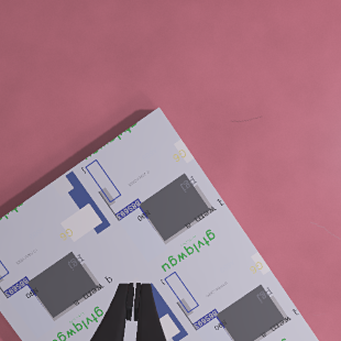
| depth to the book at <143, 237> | 28.1 cm |
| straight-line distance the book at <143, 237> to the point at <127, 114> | 8.6 cm |
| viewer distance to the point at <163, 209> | 28.2 cm |
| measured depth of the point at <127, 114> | 29.1 cm |
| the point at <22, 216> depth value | 27.4 cm |
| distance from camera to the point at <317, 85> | 30.1 cm |
